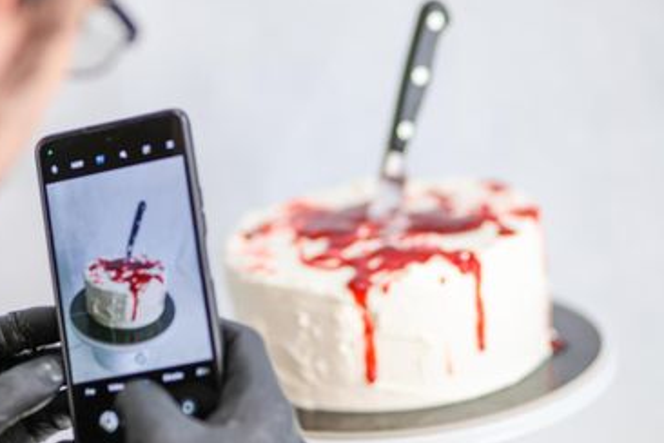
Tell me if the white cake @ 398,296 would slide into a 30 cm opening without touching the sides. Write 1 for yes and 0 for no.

1

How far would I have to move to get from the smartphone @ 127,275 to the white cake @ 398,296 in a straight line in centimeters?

20.1

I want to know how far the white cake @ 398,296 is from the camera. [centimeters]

95.0

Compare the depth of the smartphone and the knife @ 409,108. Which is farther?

knife

